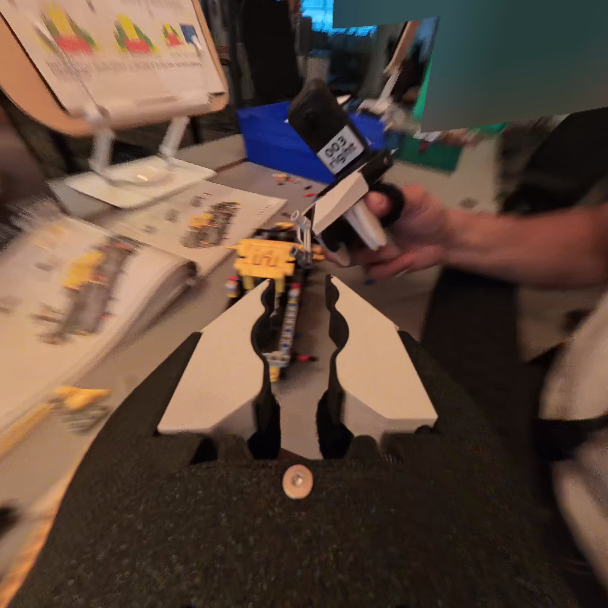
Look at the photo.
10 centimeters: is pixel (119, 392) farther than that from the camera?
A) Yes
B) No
A)
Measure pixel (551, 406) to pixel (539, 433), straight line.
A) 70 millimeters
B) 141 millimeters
A)
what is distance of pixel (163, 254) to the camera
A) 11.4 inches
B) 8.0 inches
A)
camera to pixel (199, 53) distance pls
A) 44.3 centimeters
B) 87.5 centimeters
A)
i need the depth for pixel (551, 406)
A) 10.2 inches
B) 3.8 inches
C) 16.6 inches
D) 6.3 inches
A)
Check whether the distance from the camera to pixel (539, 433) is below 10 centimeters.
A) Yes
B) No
B)
